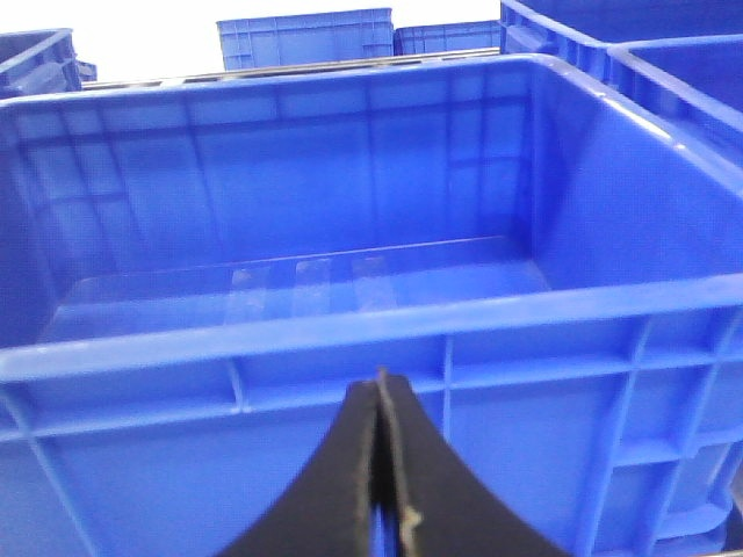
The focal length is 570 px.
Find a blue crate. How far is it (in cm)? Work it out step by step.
Location: (356, 34)
Opposite edges: (222, 45), (392, 32)
Size in the image = sqrt((392 - 222)^2 + (45 - 32)^2) = 170 px
True size: about 41.5 cm
Distance from the camera = focal length * true size / size in the image = 570 * 41.5 / 170 = 139.1 cm
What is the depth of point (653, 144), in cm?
29.6
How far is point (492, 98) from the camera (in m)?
0.453
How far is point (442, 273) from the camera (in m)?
0.484
